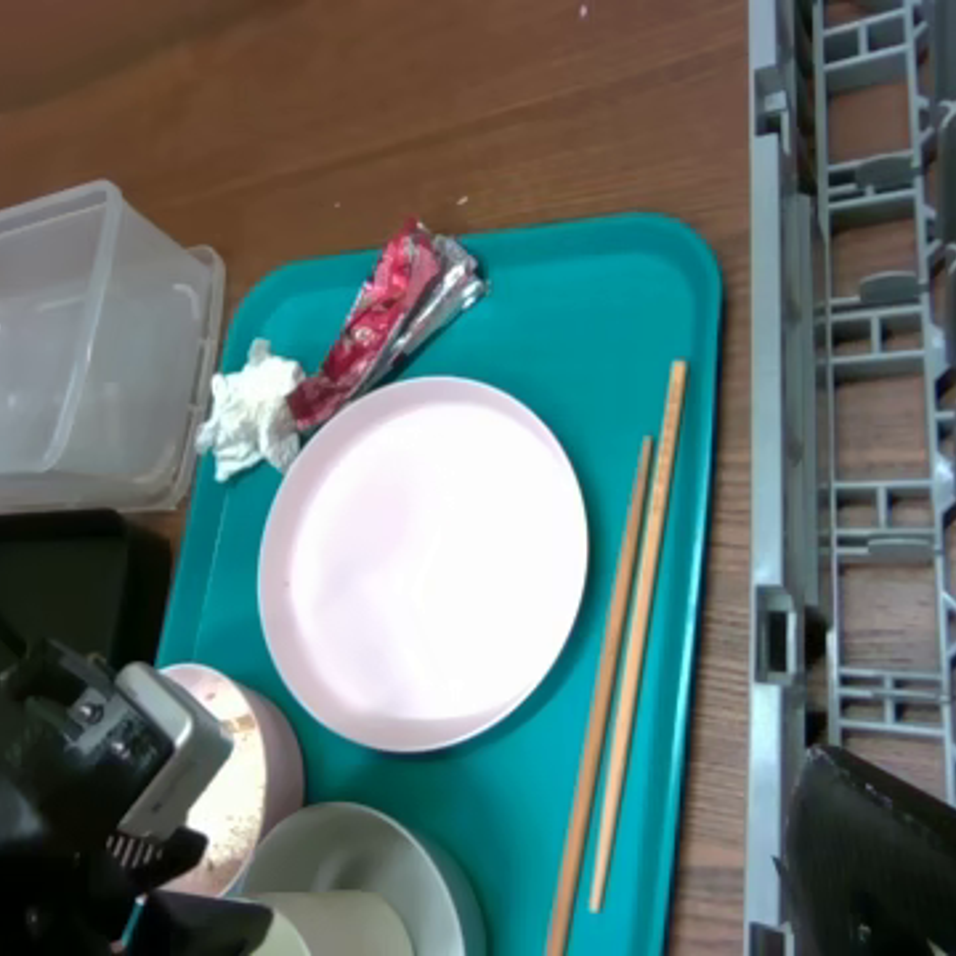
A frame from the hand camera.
- Distance between end-effector fingertips and the round white plate at (426, 529)?
- About 34.8 cm.
